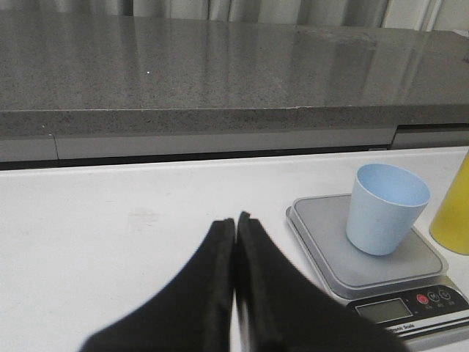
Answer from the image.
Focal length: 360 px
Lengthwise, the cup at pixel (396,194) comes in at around 10.0 cm.
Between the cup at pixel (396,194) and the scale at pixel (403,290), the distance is 10.1 cm.
